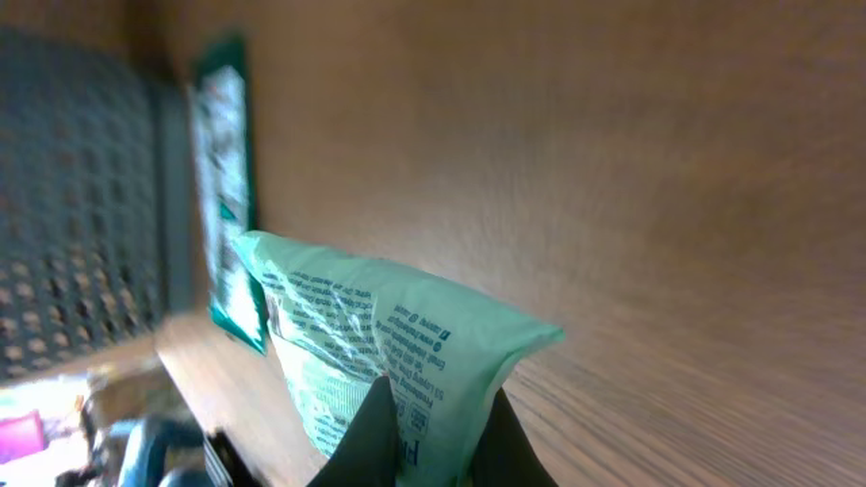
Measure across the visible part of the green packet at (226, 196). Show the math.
Real span ≈ 29.3 cm
Edge pixels: (215, 45), (237, 338)
Span in the image = √((237 - 215)² + (338 - 45)²) = 294 px
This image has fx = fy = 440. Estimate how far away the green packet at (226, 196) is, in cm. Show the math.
Depth = focal length · real span / span in the image = 440 · 29.3 / 294 = 43.9 cm
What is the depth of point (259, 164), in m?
0.40
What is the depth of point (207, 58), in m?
0.44
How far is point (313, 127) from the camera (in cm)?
32.1
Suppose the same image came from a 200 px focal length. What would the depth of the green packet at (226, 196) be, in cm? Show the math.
Depth = focal length · real span / span in the image = 200 · 29.3 / 294 = 19.9 cm
